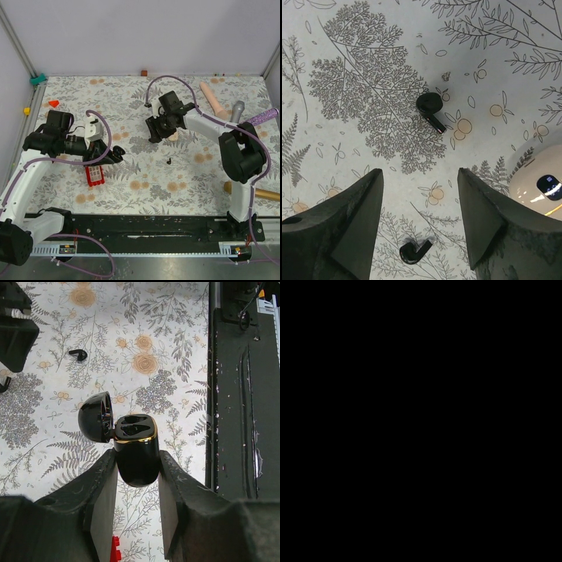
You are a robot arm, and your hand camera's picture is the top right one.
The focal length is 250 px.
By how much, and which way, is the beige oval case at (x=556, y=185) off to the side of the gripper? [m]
Maybe 0.084 meters right.

